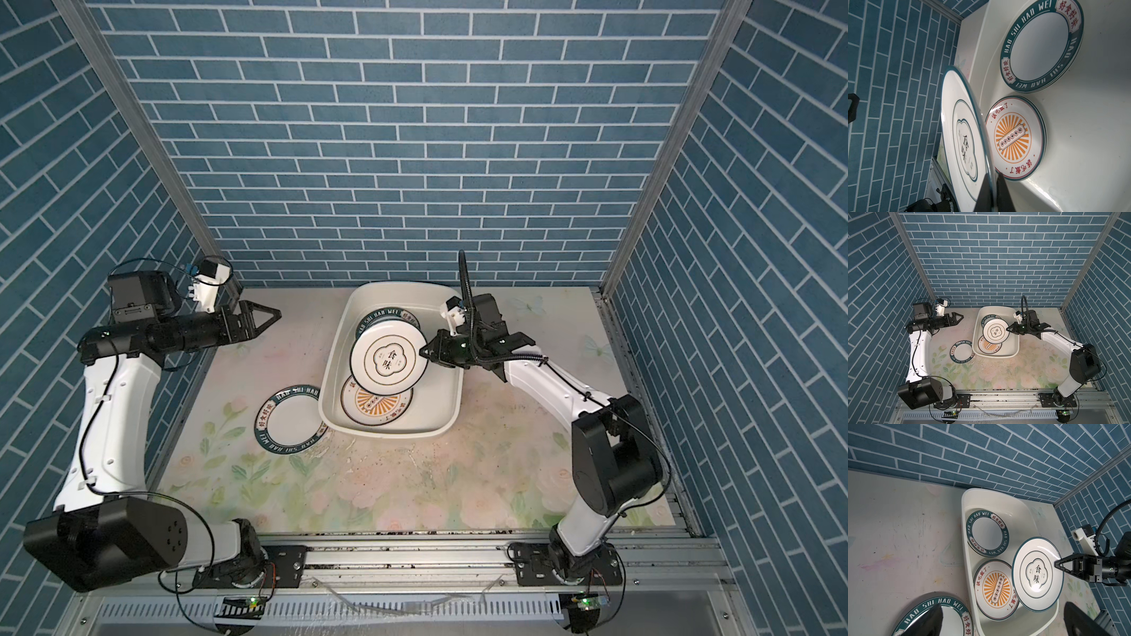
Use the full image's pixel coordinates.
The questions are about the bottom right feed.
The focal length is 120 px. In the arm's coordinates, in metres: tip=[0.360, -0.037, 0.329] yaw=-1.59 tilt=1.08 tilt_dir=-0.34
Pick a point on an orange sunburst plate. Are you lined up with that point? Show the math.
Orange sunburst plate: pixel (995, 589)
Where the gripper would land if lowered straight down: (939, 613)
Error right in the picture ≈ 0.162 m
Error up in the picture ≈ 0.065 m
Picture right, in the arm's axes = (cos(yaw), sin(yaw)) = (cos(-1.59), sin(-1.59)) = (-0.019, -1.000)
Picture up, in the arm's axes = (-sin(yaw), cos(yaw)) = (1.000, -0.019)
Move = error right × picture right + error up × picture up = 0.162 × (-0.019, -1.000) + 0.065 × (1.000, -0.019) = (0.062, -0.163) m
Target = tip + move = (0.360, -0.037) + (0.062, -0.163) = (0.422, -0.200) m
Distance to move = √(0.062² + (-0.163)²) = 0.174 m
Lined up (within 0.02 m)? 0.174 ≥ 0.02, so no
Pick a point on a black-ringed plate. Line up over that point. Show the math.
Black-ringed plate: pixel (1037, 574)
Where the gripper would land if lowered straight down: (939, 613)
Error right in the picture ≈ 0.204 m
Error up in the picture ≈ 0.081 m
Picture right, in the arm's axes = (cos(yaw), sin(yaw)) = (cos(-1.59), sin(-1.59)) = (-0.019, -1.000)
Picture up, in the arm's axes = (-sin(yaw), cos(yaw)) = (1.000, -0.019)
Move = error right × picture right + error up × picture up = 0.204 × (-0.019, -1.000) + 0.081 × (1.000, -0.019) = (0.077, -0.206) m
Target = tip + move = (0.360, -0.037) + (0.077, -0.206) = (0.437, -0.243) m
Distance to move = √(0.077² + (-0.206)²) = 0.220 m
Lined up already (within 0.02 m)? 0.220 ≥ 0.02, so no
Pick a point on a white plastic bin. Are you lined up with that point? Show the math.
White plastic bin: pixel (964, 553)
Where the gripper would land if lowered straight down: (939, 613)
Error right in the picture ≈ 0.025 m
Error up in the picture ≈ 0.129 m
Picture right, in the arm's axes = (cos(yaw), sin(yaw)) = (cos(-1.59), sin(-1.59)) = (-0.019, -1.000)
Picture up, in the arm's axes = (-sin(yaw), cos(yaw)) = (1.000, -0.019)
Move = error right × picture right + error up × picture up = 0.025 × (-0.019, -1.000) + 0.129 × (1.000, -0.019) = (0.129, -0.027) m
Target = tip + move = (0.360, -0.037) + (0.129, -0.027) = (0.489, -0.064) m
Distance to move = √(0.129² + (-0.027)²) = 0.132 m
Lined up (within 0.02 m)? 0.132 ≥ 0.02, so no
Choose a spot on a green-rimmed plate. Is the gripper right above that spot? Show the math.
Green-rimmed plate: pixel (987, 533)
Where the gripper would land if lowered straight down: (939, 613)
Error right in the picture ≈ 0.113 m
Error up in the picture ≈ 0.250 m
Picture right, in the arm's axes = (cos(yaw), sin(yaw)) = (cos(-1.59), sin(-1.59)) = (-0.019, -1.000)
Picture up, in the arm's axes = (-sin(yaw), cos(yaw)) = (1.000, -0.019)
Move = error right × picture right + error up × picture up = 0.113 × (-0.019, -1.000) + 0.250 × (1.000, -0.019) = (0.248, -0.118) m
Target = tip + move = (0.360, -0.037) + (0.248, -0.118) = (0.608, -0.155) m
Distance to move = √(0.248² + (-0.118)²) = 0.275 m
Lined up (within 0.02 m)? 0.275 ≥ 0.02, so no
